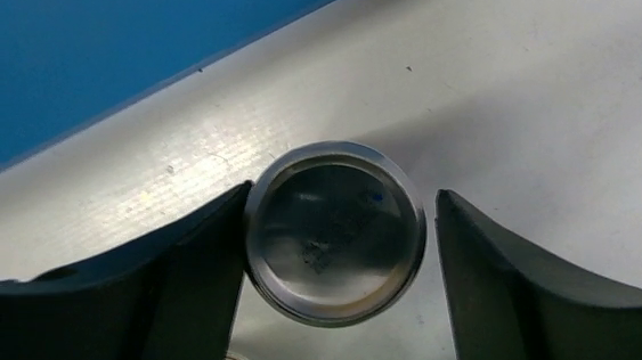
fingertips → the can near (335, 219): 0.03m
